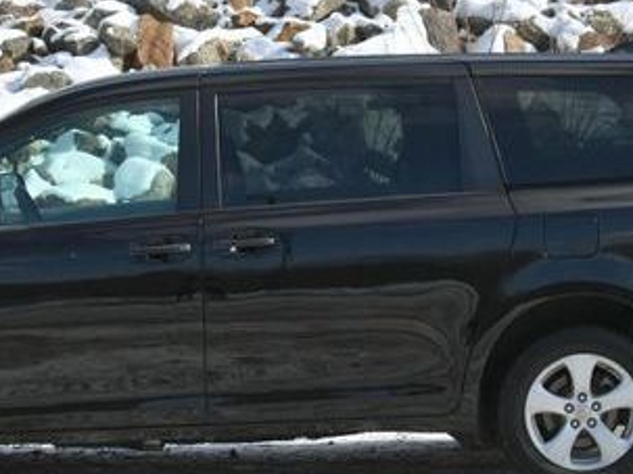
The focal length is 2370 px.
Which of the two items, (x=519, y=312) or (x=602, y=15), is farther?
(x=602, y=15)

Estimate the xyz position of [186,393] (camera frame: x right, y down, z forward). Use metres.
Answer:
(-0.51, 0.62, 9.37)

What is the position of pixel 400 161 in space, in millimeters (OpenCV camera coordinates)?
(336, -303, 9584)

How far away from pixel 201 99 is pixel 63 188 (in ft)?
2.18

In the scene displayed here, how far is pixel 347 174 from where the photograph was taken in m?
9.50

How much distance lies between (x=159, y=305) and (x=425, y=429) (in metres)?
1.18

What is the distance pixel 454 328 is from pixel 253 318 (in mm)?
802

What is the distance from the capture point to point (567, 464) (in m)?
9.47

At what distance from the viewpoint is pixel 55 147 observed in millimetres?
9504

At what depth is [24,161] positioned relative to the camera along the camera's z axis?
954 centimetres

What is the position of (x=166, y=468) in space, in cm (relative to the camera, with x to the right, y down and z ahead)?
(-65, 100, 1020)

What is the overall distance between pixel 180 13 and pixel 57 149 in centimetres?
1156

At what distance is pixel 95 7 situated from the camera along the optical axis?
2110 centimetres

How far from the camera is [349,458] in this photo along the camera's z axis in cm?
1044

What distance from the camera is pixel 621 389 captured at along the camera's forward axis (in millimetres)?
9448

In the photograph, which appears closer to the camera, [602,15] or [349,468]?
[349,468]

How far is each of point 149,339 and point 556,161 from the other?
181cm

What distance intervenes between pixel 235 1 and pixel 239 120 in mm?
11850

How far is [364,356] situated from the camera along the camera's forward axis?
30.9 feet

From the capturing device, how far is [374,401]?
31.0ft

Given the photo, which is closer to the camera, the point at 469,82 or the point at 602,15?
the point at 469,82
